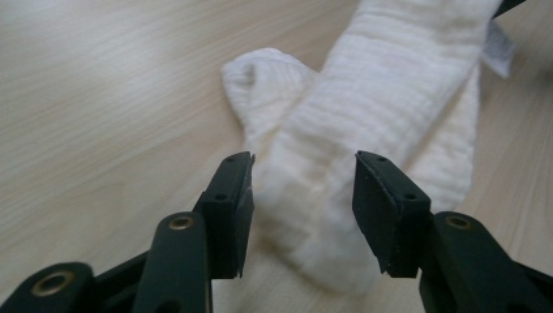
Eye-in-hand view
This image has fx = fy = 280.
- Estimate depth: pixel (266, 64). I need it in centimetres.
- 18.7 cm
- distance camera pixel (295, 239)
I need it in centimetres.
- 11.5 cm
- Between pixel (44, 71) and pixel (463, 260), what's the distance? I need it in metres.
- 0.246 m
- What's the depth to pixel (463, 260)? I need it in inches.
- 2.2 in
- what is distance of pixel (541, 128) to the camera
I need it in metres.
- 0.203 m
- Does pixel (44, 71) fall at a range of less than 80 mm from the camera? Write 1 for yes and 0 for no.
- 0
